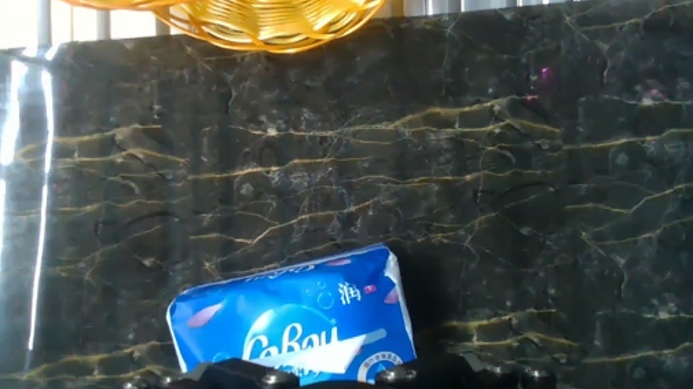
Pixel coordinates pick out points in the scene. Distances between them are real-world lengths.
direct distance the spot at pixel (206, 314)–the spot at pixel (175, 79): 161 millimetres.
the spot at pixel (175, 79) depth (from camera): 423 millimetres.
the spot at pixel (206, 314) camera distance: 379 millimetres.
the spot at pixel (135, 55) z-depth: 422 millimetres.
the spot at pixel (443, 349) z distance from camera: 426 millimetres.
the spot at pixel (433, 276) depth from viewpoint: 426 millimetres.
real distance the spot at pixel (409, 294) to the spot at pixel (443, 349): 44 millimetres.
the spot at pixel (279, 162) depth estimate: 425 millimetres.
